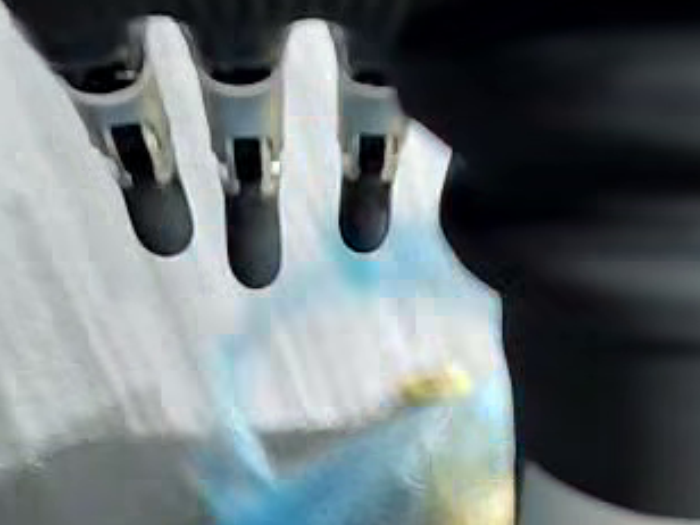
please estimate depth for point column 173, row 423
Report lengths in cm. Maybe 67.2cm.
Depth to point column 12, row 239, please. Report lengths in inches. Point column 12, row 239 sits about 23.3in away.
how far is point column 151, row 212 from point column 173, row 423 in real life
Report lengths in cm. roughly 55.2cm
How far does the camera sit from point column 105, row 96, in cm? Roughly 12.8cm from the viewpoint.
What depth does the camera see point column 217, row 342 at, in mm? Looks like 729mm.
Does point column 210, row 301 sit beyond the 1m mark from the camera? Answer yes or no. no
